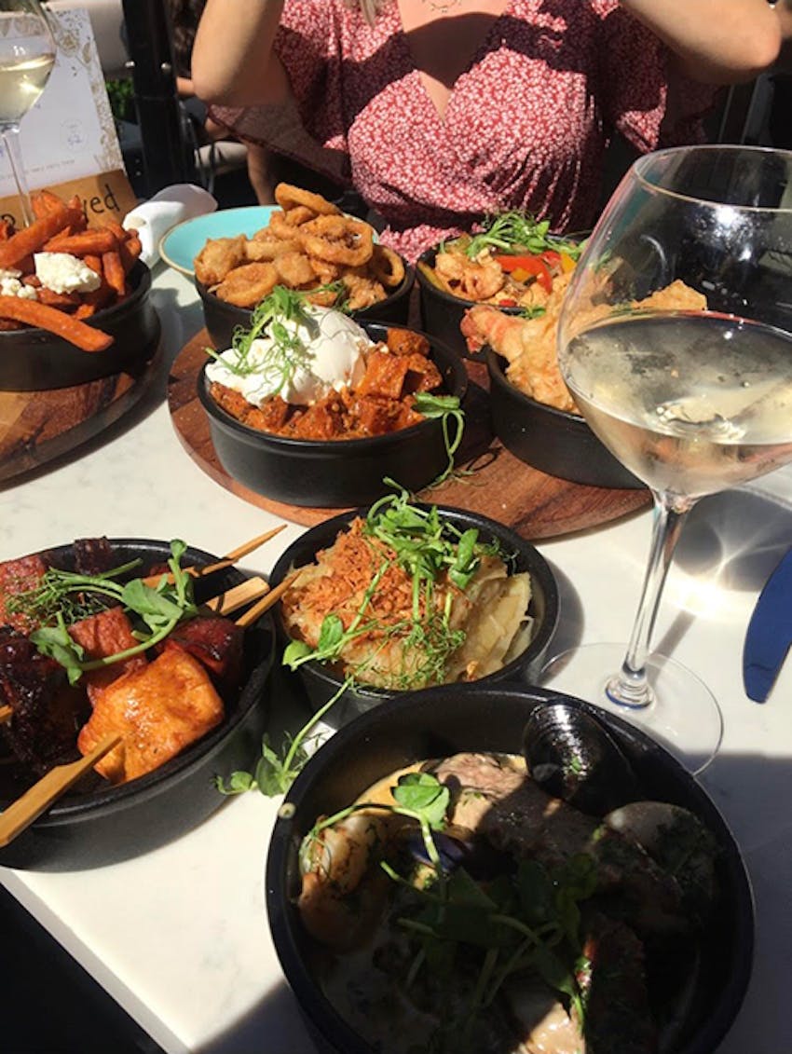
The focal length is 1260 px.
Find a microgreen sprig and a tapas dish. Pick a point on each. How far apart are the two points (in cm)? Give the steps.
Microgreen sprig: pixel (93, 596), depth ≈ 60.3 cm
Tapas dish: pixel (410, 603), depth ≈ 60.7 cm
Gap in the image plane ≈ 15.1 cm
Depth gap = 60.7 - 60.3 = 0.4 cm
Distance = sqrt(gap in the image plane^2 + depth gap^2) = sqrt(15.1^2 + 0.4^2) = 15.1 cm
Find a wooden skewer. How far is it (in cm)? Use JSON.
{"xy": [224, 561], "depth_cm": 62.4}
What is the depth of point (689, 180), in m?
0.59
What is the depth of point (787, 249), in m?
0.53
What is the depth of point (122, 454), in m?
0.82
